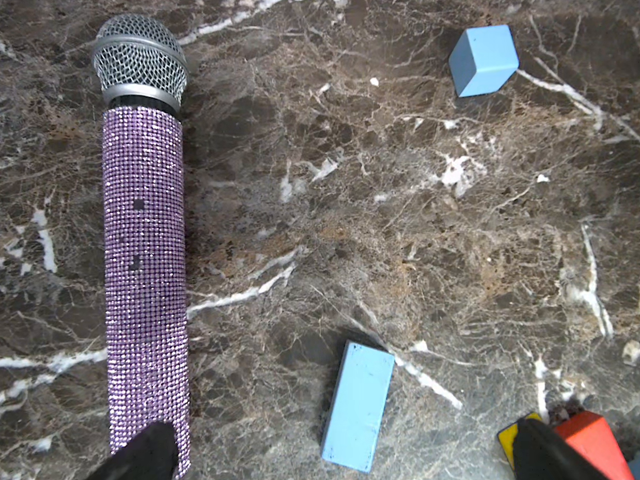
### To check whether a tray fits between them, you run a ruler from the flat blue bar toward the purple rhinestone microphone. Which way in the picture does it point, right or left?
Left

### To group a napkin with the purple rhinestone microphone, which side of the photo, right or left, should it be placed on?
Left

